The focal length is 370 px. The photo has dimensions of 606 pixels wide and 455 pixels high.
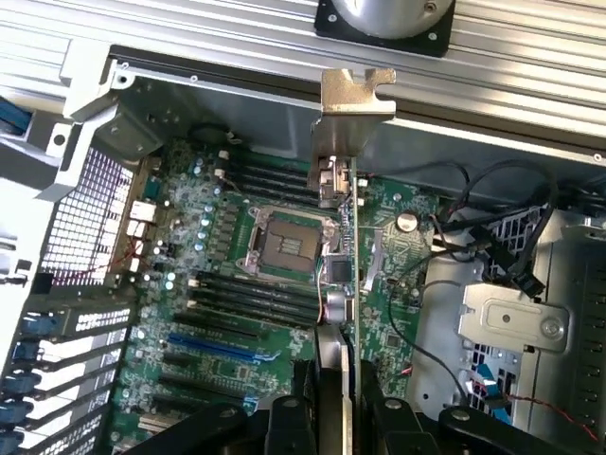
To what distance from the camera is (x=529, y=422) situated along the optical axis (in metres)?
0.28

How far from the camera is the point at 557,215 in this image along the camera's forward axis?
30.3 cm

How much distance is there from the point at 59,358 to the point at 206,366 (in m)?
0.14

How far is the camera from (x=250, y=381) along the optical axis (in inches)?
14.68

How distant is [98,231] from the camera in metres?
0.33

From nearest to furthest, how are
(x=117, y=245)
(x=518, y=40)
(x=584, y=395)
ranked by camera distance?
(x=584, y=395) → (x=117, y=245) → (x=518, y=40)

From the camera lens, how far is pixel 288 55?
444mm

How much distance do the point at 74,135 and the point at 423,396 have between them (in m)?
0.40

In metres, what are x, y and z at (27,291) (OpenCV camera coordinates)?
(-0.177, 0.038, 0.238)

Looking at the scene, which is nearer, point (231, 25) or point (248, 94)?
point (248, 94)

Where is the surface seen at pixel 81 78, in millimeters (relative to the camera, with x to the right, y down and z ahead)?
(-154, -108, 258)

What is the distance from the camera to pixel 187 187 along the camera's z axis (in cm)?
40.2

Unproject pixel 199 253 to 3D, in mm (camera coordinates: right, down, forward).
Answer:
(-108, 23, 391)

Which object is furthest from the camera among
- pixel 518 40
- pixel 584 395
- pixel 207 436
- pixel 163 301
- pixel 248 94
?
pixel 518 40

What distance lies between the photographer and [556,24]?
438 millimetres

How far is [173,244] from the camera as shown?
38.3 centimetres

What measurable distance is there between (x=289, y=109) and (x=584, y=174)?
0.719 feet

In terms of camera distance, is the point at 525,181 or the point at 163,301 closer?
the point at 525,181

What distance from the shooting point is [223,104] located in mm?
285

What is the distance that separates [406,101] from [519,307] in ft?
0.61

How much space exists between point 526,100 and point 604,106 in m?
0.09

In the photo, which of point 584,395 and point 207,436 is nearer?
point 207,436

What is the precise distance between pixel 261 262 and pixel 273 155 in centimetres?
11.5
